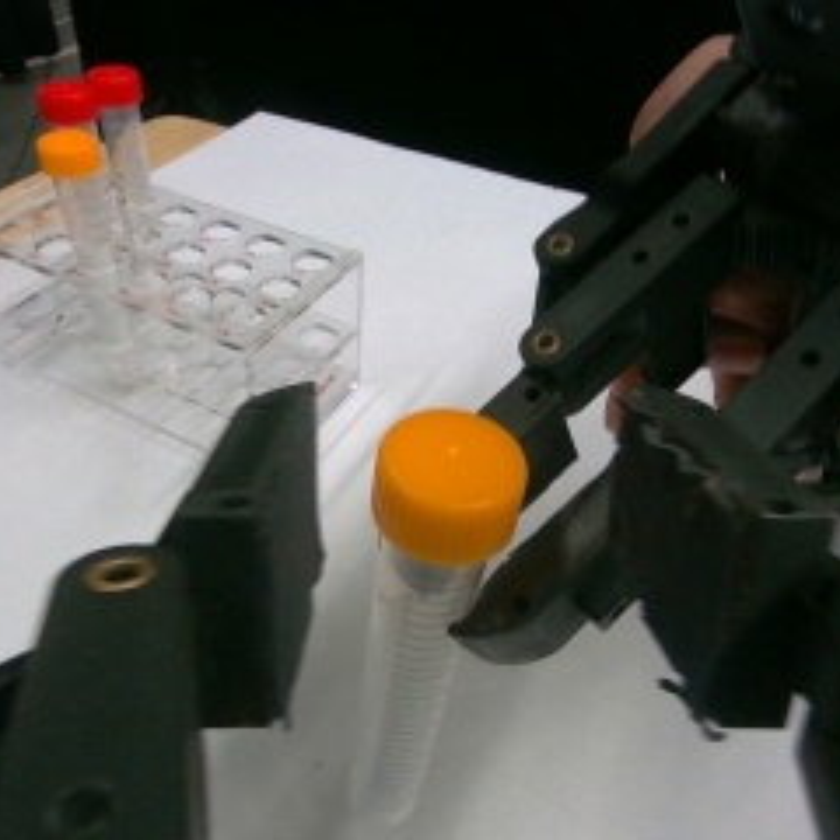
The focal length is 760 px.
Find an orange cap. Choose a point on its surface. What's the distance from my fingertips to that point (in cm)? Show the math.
Where the fingertips would meet: pixel (463, 471), depth ≈ 11.4 cm
Orange cap: pixel (453, 463), depth ≈ 10.9 cm
Forward = object depth - fingertip depth = 10.9 - 11.4 = -0.5 cm
Right of the fingertips ≈ -0.2 cm
Down from the fingertips ≈ -0.1 cm
Distance = sqrt(forward^2 + right^2 + down^2) = sqrt((-0.5)^2 + (-0.2)^2 + (-0.1)^2) = 0.5 cm
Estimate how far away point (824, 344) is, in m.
0.122
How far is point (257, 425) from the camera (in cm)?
9.7
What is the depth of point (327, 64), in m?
1.164
